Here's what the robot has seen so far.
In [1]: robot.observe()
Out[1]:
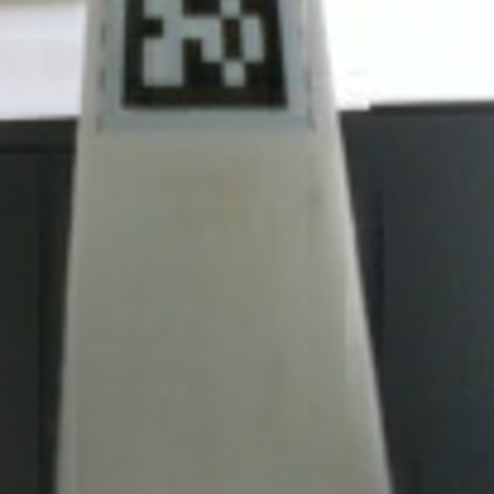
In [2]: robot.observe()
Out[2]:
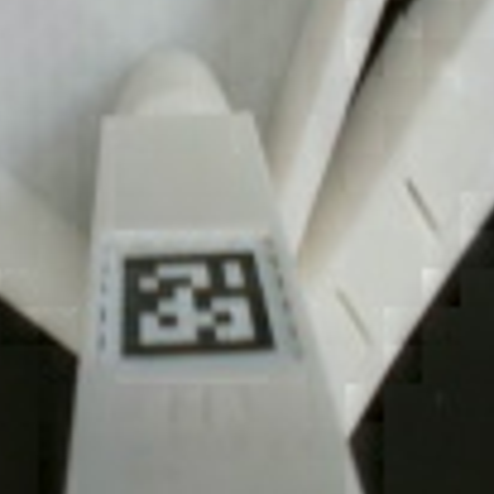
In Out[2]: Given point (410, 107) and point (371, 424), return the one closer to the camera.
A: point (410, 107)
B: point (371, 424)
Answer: A: point (410, 107)
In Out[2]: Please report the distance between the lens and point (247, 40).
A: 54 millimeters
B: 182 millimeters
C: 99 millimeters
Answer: B: 182 millimeters
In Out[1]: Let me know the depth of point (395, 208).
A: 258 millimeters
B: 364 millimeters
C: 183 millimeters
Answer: A: 258 millimeters
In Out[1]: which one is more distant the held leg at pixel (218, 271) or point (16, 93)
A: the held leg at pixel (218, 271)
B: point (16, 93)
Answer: B: point (16, 93)
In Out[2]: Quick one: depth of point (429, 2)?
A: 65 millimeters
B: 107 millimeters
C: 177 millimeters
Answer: C: 177 millimeters
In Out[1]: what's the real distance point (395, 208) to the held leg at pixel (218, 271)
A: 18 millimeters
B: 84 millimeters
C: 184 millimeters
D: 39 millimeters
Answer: C: 184 millimeters
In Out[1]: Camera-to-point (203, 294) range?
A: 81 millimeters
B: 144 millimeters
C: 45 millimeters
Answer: A: 81 millimeters
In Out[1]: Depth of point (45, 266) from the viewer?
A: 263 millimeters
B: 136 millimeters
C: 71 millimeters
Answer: A: 263 millimeters
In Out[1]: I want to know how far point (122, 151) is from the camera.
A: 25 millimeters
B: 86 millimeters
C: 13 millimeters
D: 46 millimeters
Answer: B: 86 millimeters
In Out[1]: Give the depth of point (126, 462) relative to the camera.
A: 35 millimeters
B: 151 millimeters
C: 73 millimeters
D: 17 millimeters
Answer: C: 73 millimeters
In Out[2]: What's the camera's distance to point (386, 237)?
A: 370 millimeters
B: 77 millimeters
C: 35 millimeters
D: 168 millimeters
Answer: D: 168 millimeters
